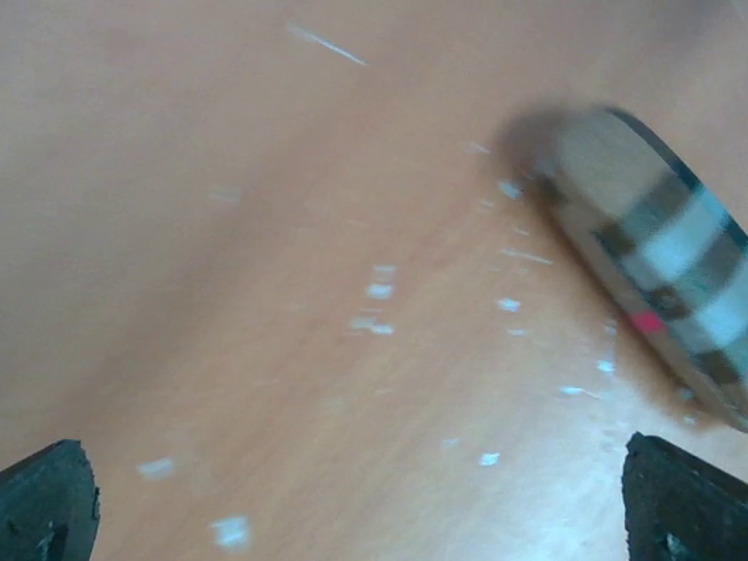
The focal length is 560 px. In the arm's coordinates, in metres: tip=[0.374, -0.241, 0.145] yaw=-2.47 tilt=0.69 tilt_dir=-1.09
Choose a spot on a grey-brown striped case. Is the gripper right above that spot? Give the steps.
Grey-brown striped case: pixel (703, 296)
Where the gripper would land: (305, 436)
Error right in the picture ≈ 0.156 m
Error up in the picture ≈ 0.053 m
Picture right, in the arm's axes = (cos(yaw), sin(yaw)) = (cos(-2.47), sin(-2.47)) = (-0.783, -0.622)
Picture up, in the arm's axes = (-sin(yaw), cos(yaw)) = (0.622, -0.783)
Move = error right × picture right + error up × picture up = 0.156 × (-0.783, -0.622) + 0.053 × (0.622, -0.783) = (-0.089, -0.139) m
New position = tip + move = (0.374, -0.241) + (-0.089, -0.139) = (0.285, -0.380) m
Length of the move = √((-0.089)² + (-0.139)²) = 0.165 m
Lined up (within 0.02 m)? 0.165 ≥ 0.02, so no
